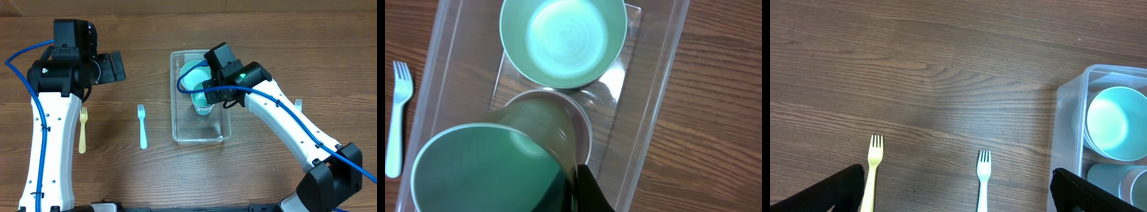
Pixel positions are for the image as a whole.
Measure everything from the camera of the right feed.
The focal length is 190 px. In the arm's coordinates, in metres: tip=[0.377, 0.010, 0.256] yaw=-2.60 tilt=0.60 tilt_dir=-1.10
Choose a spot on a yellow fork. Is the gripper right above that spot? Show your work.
Yellow fork: pixel (872, 171)
Going straight down, the gripper lands at: (951, 144)
Error right in the image ~ -0.140 m
Error up in the image ~ -0.048 m
Image right, in the arm's axes = (cos(yaw), sin(yaw)) = (cos(-2.60), sin(-2.60)) = (-0.857, -0.516)
Image up, in the arm's axes = (-sin(yaw), cos(yaw)) = (0.516, -0.857)
Move = error right * image right + error up * image up = -0.140 * (-0.857, -0.516) + (-0.048) * (0.516, -0.857) = (0.095, 0.113) m
Target = tip + move = (0.377, 0.010) + (0.095, 0.113) = (0.472, 0.123) m
Length of the move = sqrt(0.095**2 + 0.113**2) = 0.148 m
Lined up (within 0.02 m)? 0.148 >= 0.02, so no
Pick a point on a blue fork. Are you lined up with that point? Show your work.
Blue fork: pixel (983, 176)
Going straight down, the gripper lands at: (951, 144)
Error right in the image ~ 0.058 m
Error up in the image ~ -0.057 m
Image right, in the arm's axes = (cos(yaw), sin(yaw)) = (cos(-2.60), sin(-2.60)) = (-0.857, -0.516)
Image up, in the arm's axes = (-sin(yaw), cos(yaw)) = (0.516, -0.857)
Move = error right * image right + error up * image up = 0.058 * (-0.857, -0.516) + (-0.057) * (0.516, -0.857) = (-0.079, 0.019) m
Target = tip + move = (0.377, 0.010) + (-0.079, 0.019) = (0.298, 0.029) m
Length of the move = sqrt((-0.079)**2 + 0.019**2) = 0.081 m
Lined up (within 0.02 m)? 0.081 >= 0.02, so no
